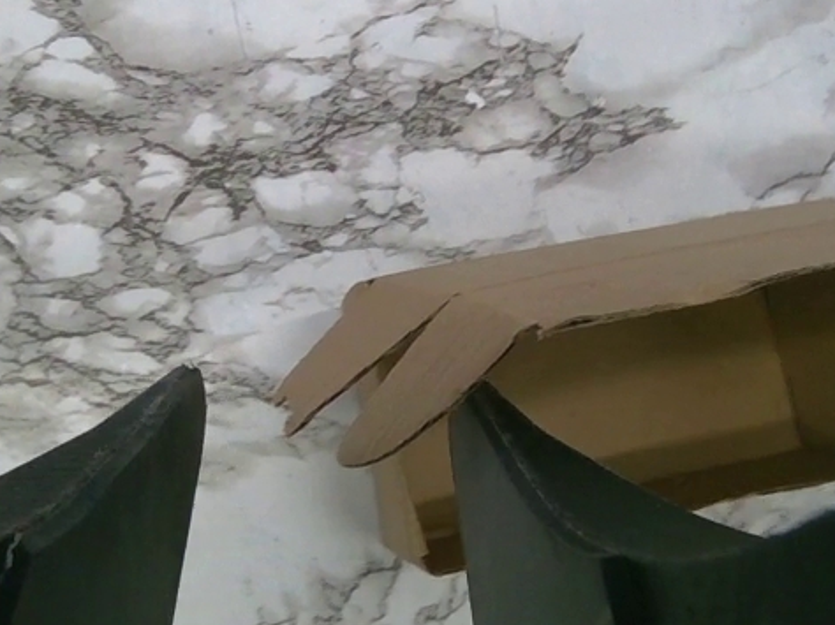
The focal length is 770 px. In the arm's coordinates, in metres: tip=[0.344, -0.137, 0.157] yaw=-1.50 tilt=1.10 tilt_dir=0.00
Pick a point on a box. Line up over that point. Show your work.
Box: at (679, 340)
Going straight down, the gripper lands at: (291, 418)
Offset right in the picture ≈ 0.157 m
Offset up in the picture ≈ 0.031 m
Picture right, in the arm's axes = (cos(yaw), sin(yaw)) = (cos(-1.50), sin(-1.50)) = (0.071, -0.997)
Picture up, in the arm's axes = (-sin(yaw), cos(yaw)) = (0.997, 0.071)
Move = offset right × picture right + offset up × picture up = 0.157 × (0.071, -0.997) + 0.031 × (0.997, 0.071) = (0.042, -0.154) m
New position = tip + move = (0.344, -0.137) + (0.042, -0.154) = (0.386, -0.291) m
Distance to move = √(0.042² + (-0.154)²) = 0.160 m
Lined up to begin with (within 0.02 m)? 0.160 ≥ 0.02, so no
